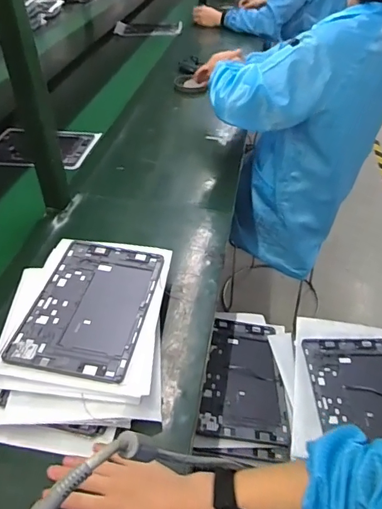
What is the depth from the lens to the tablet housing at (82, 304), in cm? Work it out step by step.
Edge pixels: (106, 245), (60, 374)
Real span across the view ~ 21.0 cm
Span in the image = sqrt((106 - 60)**2 + (374 - 245)**2) = 137 px
Focal length ~ 440 px
Depth = focal length * real span / span in the image = 440 * 21.0 / 137 = 67.4 cm
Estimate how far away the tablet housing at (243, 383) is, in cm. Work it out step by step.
Edge pixels: (242, 321), (242, 442)
Real span across the view ~ 22.6 cm
Span in the image = 442 - 321 = 121 px
Depth = focal length * real span / span in the image = 440 * 22.6 / 121 = 82.2 cm
